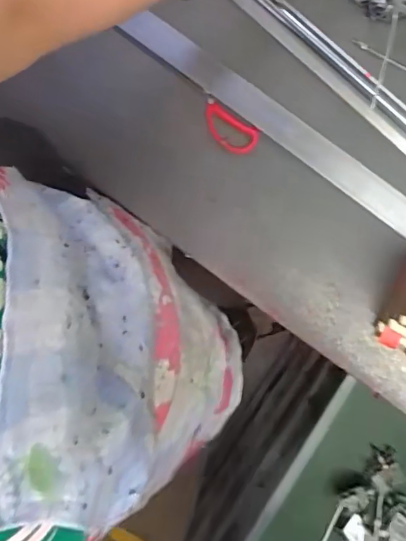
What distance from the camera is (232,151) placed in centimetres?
54.9

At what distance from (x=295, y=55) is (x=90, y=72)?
0.242 m

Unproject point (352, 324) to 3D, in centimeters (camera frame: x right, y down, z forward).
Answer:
(16.5, 5.4, 54.4)

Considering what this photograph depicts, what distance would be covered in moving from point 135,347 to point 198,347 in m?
0.168

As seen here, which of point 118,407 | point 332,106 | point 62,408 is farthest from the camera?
point 332,106

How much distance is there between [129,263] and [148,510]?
1071 mm

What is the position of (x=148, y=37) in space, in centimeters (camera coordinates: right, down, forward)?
(-6.9, -27.8, 54.3)

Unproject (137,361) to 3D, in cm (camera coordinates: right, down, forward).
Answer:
(-4.4, 5.8, 39.0)

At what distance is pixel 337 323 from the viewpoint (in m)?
0.549

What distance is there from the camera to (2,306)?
0.915ft

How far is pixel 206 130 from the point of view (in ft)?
1.809

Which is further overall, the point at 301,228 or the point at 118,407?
the point at 301,228

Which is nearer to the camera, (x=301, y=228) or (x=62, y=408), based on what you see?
(x=62, y=408)

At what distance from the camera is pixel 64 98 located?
1.796 ft

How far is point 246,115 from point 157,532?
3.628 ft

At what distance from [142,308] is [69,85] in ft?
0.932

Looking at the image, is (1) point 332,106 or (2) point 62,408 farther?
(1) point 332,106

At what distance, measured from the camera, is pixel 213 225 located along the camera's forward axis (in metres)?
0.561

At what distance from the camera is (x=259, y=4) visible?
511 millimetres

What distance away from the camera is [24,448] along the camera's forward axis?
0.929 feet

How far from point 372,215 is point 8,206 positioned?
38.4cm

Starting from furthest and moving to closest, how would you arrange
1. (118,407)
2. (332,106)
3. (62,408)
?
(332,106) → (118,407) → (62,408)

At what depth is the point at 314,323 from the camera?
553mm
